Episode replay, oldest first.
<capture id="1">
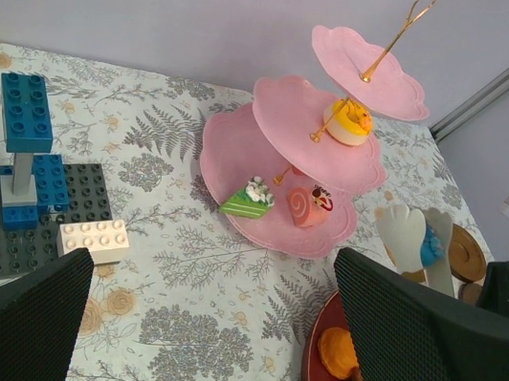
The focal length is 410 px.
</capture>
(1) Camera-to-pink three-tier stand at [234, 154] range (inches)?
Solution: Approx. 23.6 inches.
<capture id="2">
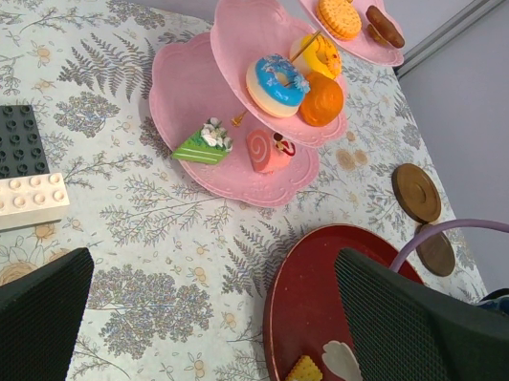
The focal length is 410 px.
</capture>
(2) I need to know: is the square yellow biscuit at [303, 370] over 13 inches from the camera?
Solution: Yes.
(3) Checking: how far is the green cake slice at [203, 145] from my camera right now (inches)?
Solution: Approx. 18.3 inches.
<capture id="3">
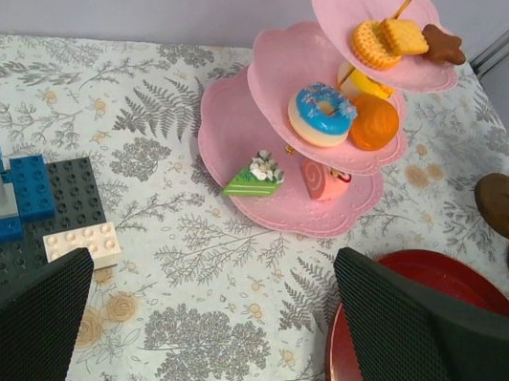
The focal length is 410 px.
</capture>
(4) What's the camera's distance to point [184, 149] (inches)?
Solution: Approx. 19.8 inches.
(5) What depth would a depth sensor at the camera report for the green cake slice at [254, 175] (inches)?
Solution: Approx. 18.5 inches.
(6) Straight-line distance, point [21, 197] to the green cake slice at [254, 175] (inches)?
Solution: Approx. 9.5 inches.
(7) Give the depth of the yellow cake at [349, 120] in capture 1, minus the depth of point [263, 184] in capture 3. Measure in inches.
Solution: 3.2 inches.
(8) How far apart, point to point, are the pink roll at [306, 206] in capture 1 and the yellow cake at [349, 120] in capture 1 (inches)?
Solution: Approx. 5.0 inches.
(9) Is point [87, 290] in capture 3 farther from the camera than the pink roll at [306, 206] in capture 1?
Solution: No.
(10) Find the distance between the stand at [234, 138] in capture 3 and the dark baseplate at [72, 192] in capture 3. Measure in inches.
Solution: Approx. 8.4 inches.
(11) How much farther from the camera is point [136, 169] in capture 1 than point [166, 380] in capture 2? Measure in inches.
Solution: 5.4 inches.
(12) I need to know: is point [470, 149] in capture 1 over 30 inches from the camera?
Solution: Yes.
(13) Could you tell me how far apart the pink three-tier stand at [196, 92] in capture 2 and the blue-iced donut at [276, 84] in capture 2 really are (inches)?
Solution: Approx. 6.0 inches.
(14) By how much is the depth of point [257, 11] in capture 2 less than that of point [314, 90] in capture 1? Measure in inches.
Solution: 3.9 inches.
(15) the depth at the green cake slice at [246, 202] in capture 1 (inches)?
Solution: Approx. 20.4 inches.
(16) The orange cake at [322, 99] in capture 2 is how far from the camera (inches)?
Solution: Approx. 18.3 inches.
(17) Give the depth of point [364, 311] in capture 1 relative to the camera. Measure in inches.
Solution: Approx. 4.8 inches.
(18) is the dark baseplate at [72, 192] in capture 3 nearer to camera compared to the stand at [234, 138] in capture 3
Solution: Yes.
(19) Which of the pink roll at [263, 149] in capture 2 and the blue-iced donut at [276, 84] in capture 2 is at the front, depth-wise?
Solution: The blue-iced donut.
